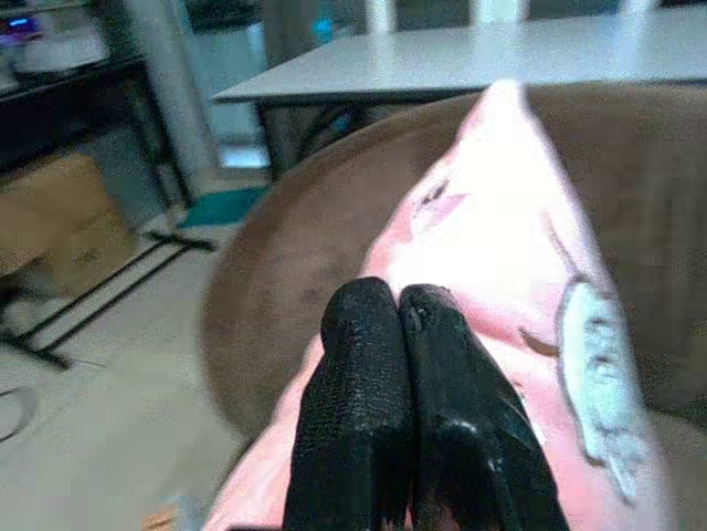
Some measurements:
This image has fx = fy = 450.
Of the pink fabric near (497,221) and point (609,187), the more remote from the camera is point (609,187).
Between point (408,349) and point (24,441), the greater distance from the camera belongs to point (24,441).
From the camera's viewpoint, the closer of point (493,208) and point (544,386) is point (544,386).
